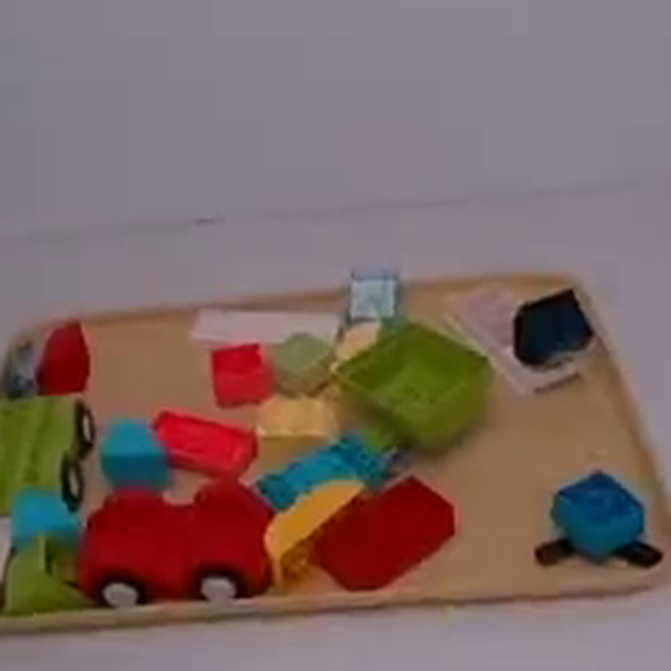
est. length of the red block at pixel column 386, row 534 - 6.7 centimetres
width (the red block at pixel column 386, row 534) - 4.3 centimetres
straight-line distance the dark bar at pixel column 635, row 554 to the dark blue block at pixel column 551, row 327 - 14.2 centimetres
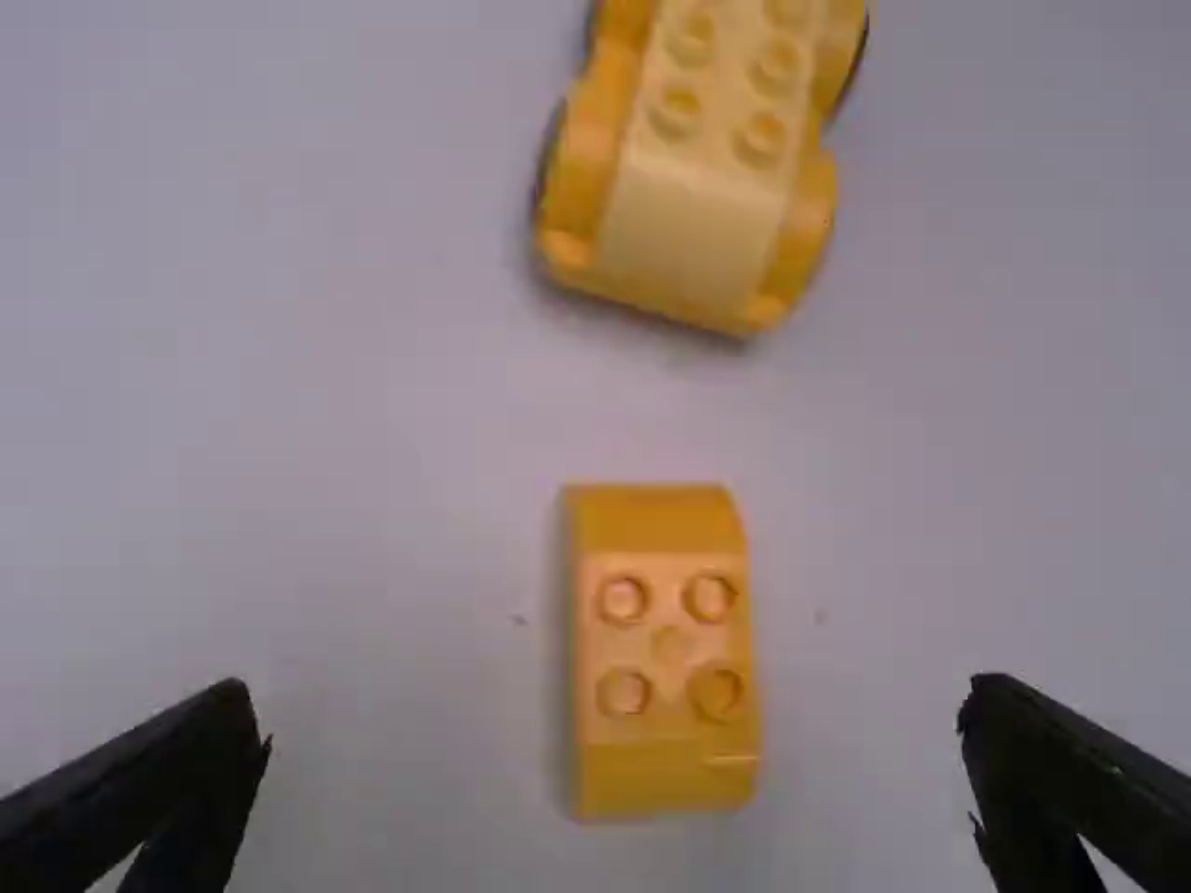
est. length of the yellow block at pixel column 669, row 652 - 5.9 centimetres
width (the yellow block at pixel column 669, row 652) - 3.3 centimetres
